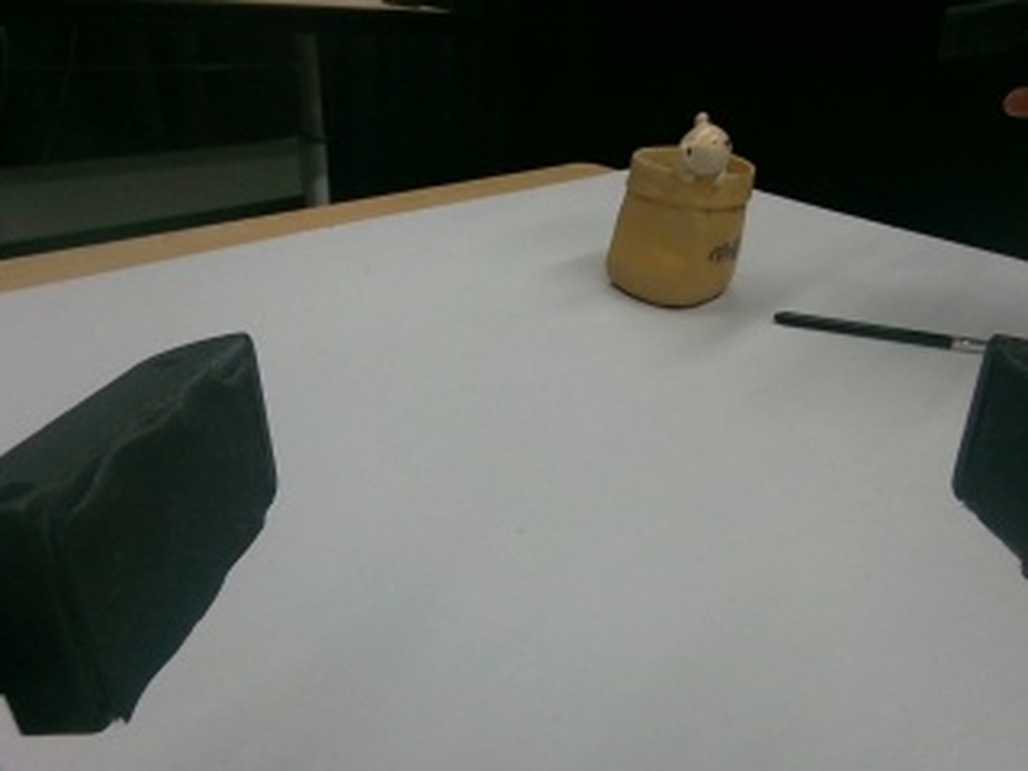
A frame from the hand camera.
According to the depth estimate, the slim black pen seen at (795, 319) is 41.5 centimetres from the camera.
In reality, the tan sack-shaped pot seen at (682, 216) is 7.2 centimetres wide.
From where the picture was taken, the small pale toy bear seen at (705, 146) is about 36.4 centimetres away.
